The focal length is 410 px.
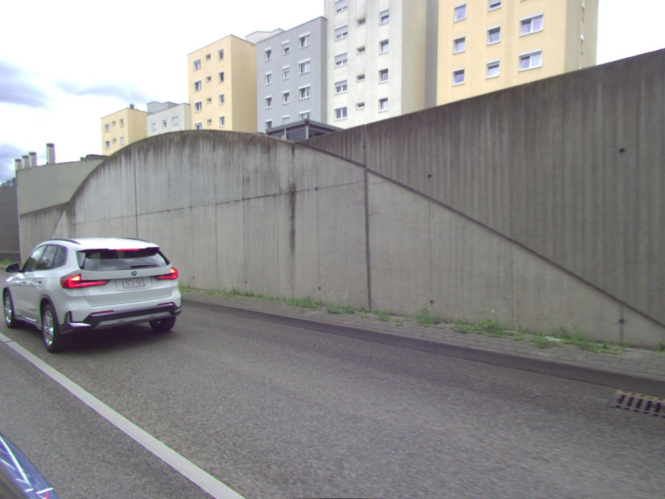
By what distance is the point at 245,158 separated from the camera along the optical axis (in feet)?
32.5

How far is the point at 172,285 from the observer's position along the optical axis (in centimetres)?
609

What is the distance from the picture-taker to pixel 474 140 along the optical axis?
5961 mm

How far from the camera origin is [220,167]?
10598mm

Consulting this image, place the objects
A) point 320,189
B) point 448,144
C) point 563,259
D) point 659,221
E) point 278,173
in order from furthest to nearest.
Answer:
1. point 278,173
2. point 320,189
3. point 448,144
4. point 563,259
5. point 659,221

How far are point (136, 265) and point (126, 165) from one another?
425 inches

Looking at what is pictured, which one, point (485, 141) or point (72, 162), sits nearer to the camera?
point (485, 141)

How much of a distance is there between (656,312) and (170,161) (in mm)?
11978

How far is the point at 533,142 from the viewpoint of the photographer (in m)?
5.41

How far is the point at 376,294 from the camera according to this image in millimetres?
7332

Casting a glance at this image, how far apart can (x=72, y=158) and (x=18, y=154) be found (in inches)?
795

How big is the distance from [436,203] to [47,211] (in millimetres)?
23114

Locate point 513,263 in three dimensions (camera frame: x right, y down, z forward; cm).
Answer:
(250, 19, 565)

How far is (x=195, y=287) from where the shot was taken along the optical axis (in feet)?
21.2

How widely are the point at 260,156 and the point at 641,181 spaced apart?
7.18 m

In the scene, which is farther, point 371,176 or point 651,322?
point 371,176

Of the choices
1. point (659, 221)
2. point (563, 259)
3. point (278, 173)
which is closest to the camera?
point (659, 221)

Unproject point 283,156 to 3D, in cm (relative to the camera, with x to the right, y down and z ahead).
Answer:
(-105, -195, 893)

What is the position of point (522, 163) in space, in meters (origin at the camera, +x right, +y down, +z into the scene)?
(2.55, -1.12, 5.53)

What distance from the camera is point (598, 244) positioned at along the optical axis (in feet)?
16.3

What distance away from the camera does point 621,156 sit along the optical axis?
15.7ft

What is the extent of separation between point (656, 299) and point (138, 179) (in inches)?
564

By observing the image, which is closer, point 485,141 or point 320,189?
point 485,141
